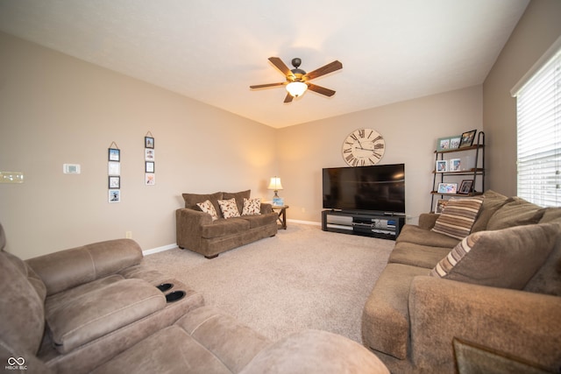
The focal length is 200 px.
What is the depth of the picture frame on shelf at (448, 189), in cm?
333.6
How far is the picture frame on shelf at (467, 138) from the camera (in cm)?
314.2
